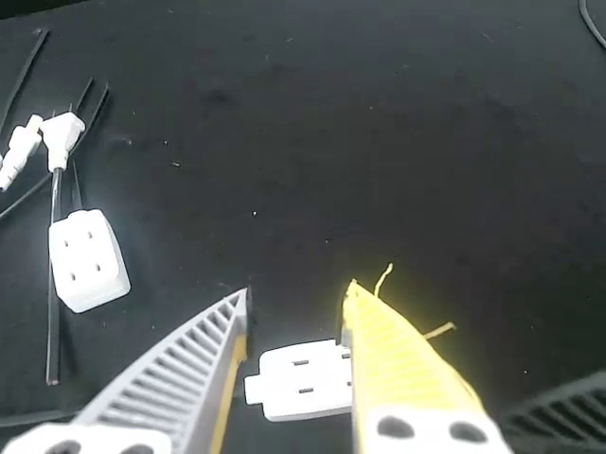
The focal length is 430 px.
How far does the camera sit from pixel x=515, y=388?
roughly 21.5 centimetres
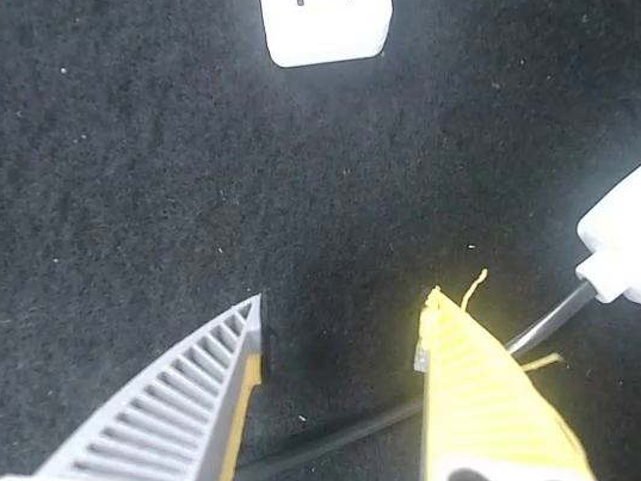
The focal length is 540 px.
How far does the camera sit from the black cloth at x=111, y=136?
roughly 14.4 centimetres
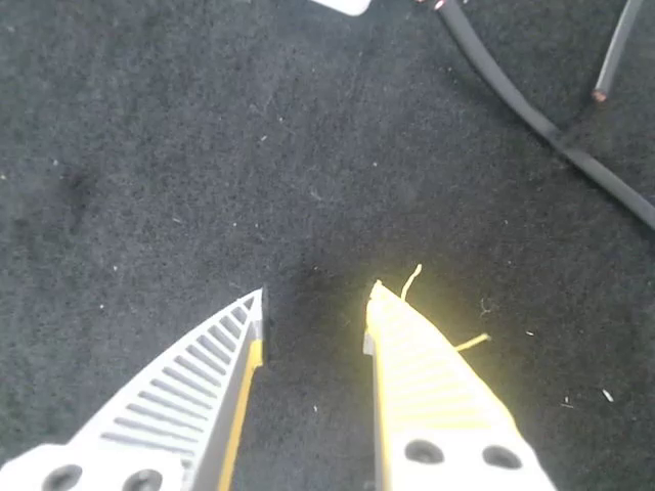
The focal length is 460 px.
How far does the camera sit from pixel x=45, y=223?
roughly 13.5 centimetres
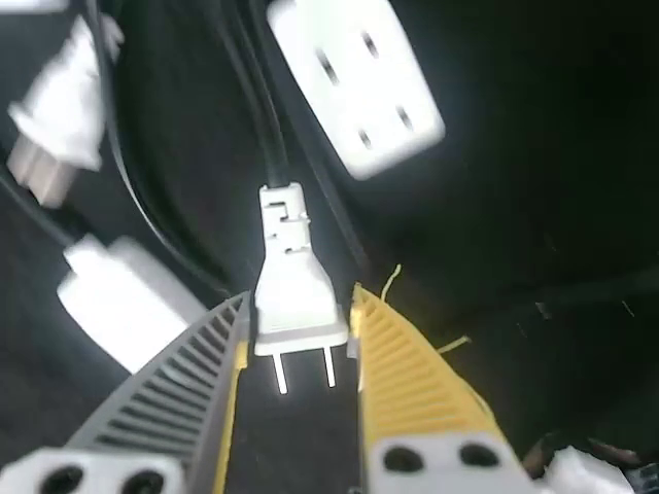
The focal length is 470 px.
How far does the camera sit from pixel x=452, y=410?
roughly 8.6 centimetres
